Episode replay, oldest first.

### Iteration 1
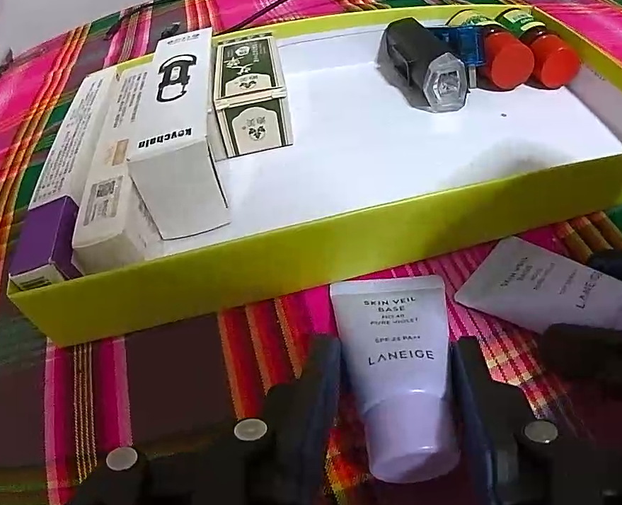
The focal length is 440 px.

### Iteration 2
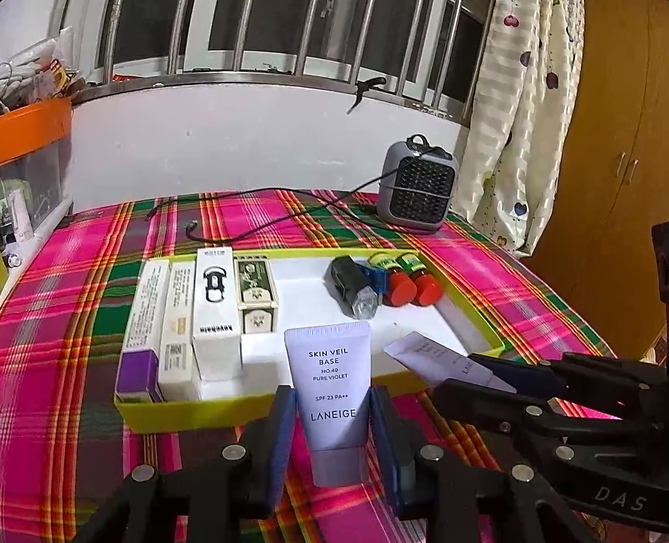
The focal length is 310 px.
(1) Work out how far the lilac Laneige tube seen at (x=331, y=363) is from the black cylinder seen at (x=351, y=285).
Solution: It comes to 14.5 cm.
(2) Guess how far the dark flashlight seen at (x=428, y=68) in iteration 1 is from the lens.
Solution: Looks like 18.3 cm.
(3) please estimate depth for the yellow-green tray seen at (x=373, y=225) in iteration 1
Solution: Around 12.8 cm.
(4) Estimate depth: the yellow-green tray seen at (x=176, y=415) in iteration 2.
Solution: Roughly 13.9 cm from the viewpoint.
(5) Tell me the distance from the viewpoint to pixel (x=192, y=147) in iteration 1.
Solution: Roughly 13.7 cm.
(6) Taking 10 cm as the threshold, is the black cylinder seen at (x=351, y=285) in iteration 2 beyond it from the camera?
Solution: Yes
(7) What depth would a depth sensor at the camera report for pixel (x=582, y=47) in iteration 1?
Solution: Approximately 18.9 cm.
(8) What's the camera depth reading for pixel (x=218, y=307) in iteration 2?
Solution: It's 18.4 cm away.
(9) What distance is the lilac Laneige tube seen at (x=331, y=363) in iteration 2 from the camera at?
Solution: Close to 12.1 cm.
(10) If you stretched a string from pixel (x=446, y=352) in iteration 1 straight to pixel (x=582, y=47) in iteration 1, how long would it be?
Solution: Looks like 19.9 cm.
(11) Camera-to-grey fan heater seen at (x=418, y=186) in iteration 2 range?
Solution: The depth is 43.6 cm.
